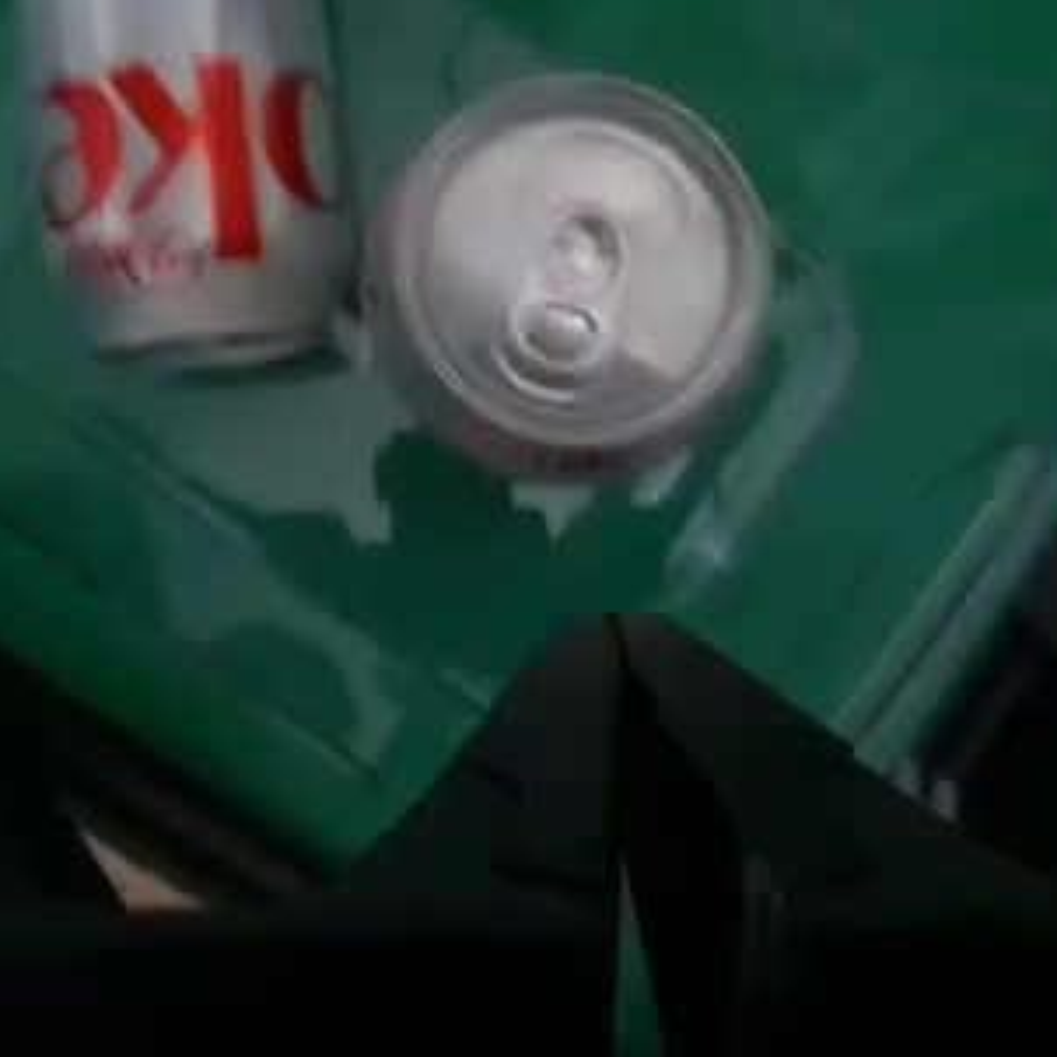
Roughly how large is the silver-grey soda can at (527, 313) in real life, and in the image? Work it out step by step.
True size ≈ 6.1 cm
Endpoints: (415, 404), (727, 154)
Size in the image = sqrt((727 - 415)^2 + (404 - 154)^2) = 400 px
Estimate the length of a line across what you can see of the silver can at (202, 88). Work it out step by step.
True size ≈ 6.2 cm
Endpoints: (32, 106), (331, 75)
Size in the image = sqrt((331 - 32)^2 + (106 - 75)^2) = 301 px
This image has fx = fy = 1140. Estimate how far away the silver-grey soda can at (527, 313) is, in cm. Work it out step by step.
Distance from the camera = focal length * true size / size in the image = 1140 * 6.1 / 400 = 17.4 cm
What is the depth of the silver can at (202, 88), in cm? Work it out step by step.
Distance from the camera = focal length * true size / size in the image = 1140 * 6.2 / 301 = 23.5 cm
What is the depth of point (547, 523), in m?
0.302
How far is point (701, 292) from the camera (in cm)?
17.2
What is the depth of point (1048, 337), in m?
0.315
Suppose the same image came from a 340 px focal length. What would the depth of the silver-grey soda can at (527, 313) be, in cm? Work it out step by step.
Distance from the camera = focal length * true size / size in the image = 340 * 6.1 / 400 = 5.2 cm
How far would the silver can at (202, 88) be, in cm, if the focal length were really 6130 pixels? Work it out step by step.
Distance from the camera = focal length * true size / size in the image = 6130 * 6.2 / 301 = 126.3 cm
